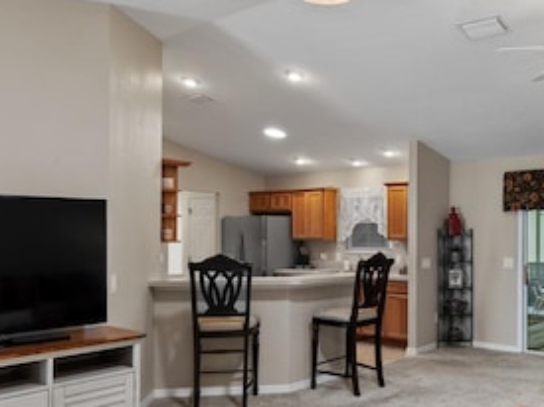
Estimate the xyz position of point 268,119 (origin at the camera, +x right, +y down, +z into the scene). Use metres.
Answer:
(0.01, -0.92, 6.44)

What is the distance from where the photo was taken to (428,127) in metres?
5.77

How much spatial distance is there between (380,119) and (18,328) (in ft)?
12.3

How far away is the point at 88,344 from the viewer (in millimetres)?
3306

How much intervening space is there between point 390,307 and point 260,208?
113 inches

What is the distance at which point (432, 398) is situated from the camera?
14.6ft

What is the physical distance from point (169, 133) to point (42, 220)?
4246mm

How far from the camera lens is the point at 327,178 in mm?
8259

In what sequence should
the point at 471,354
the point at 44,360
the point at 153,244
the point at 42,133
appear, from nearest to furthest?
the point at 44,360
the point at 42,133
the point at 153,244
the point at 471,354

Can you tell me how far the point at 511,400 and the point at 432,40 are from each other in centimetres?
294

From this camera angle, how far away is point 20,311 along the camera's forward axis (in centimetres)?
338

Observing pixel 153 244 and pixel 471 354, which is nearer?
pixel 153 244

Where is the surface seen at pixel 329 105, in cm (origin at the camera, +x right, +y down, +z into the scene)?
(61, -97, 567)

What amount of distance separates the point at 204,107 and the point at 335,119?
144cm

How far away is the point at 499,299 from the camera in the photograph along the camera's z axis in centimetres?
627

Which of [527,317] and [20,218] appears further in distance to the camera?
[527,317]

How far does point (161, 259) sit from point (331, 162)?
132 inches

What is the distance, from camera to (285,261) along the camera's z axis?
8.30 m

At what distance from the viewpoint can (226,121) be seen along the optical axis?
266 inches

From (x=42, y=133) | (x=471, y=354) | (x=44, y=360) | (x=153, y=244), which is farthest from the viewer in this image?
(x=471, y=354)

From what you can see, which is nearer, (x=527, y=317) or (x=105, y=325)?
(x=105, y=325)

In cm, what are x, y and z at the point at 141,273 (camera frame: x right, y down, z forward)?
(-93, 54, 458)

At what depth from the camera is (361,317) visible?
4.85 m
